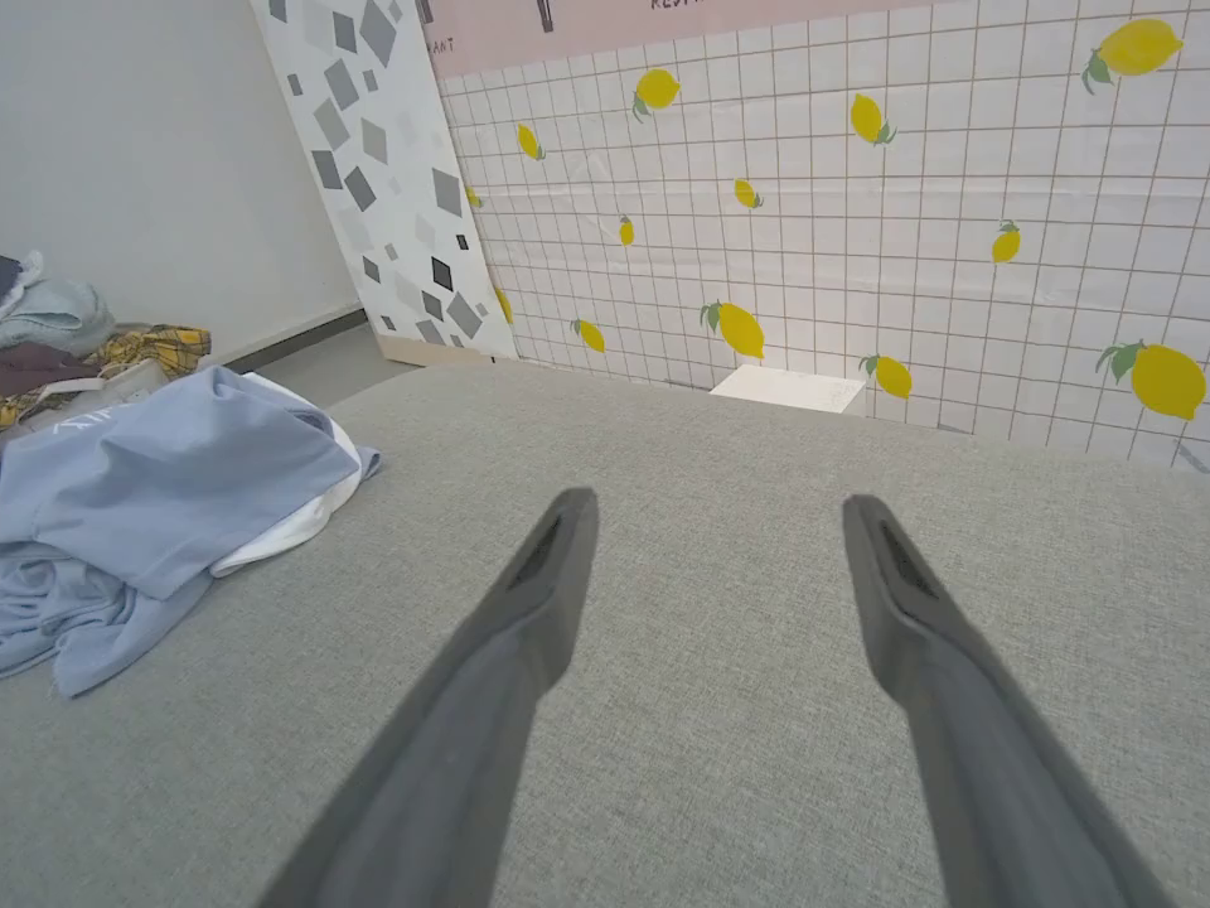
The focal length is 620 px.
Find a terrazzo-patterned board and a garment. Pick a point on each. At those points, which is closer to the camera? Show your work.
Terrazzo-patterned board: pixel (957, 203), depth: about 77.4 cm
Garment: pixel (161, 477), depth: about 33.0 cm
Compare the depths: 33.0 < 77.4
Closer: garment
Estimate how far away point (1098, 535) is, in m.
0.305
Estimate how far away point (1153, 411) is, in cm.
76.9
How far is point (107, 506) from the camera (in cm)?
31.9
